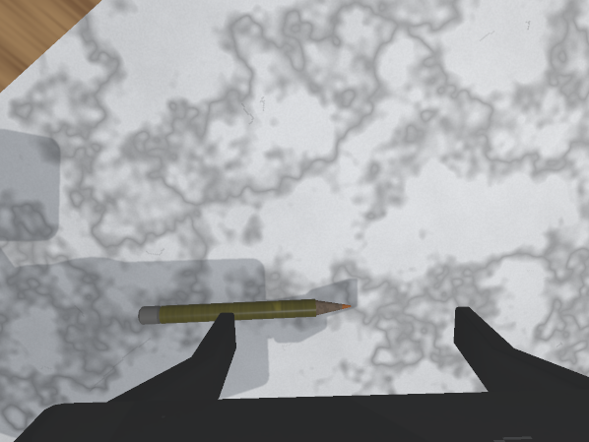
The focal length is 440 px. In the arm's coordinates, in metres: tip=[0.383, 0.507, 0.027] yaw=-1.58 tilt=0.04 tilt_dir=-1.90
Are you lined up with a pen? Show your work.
Pen: pixel (239, 310)
Where the gripper would land: (330, 274)
Gap right in the image ~ -0.038 m
Gap up in the image ~ -0.012 m
Image right, in the arm's axes = (cos(yaw), sin(yaw)) = (cos(-1.58), sin(-1.58)) = (-0.009, -1.000)
Image up, in the arm's axes = (-sin(yaw), cos(yaw)) = (1.000, -0.009)
Move = gap right * image right + gap up * image up = -0.038 * (-0.009, -1.000) + (-0.012) * (1.000, -0.009) = (-0.012, 0.038) m
Goal = tip + move = (0.383, 0.507) + (-0.012, 0.038) = (0.371, 0.545) m
Distance to move = sqrt((-0.012)**2 + 0.038**2) = 0.040 m
Lined up (within 0.02 m)? 0.040 >= 0.02, so no
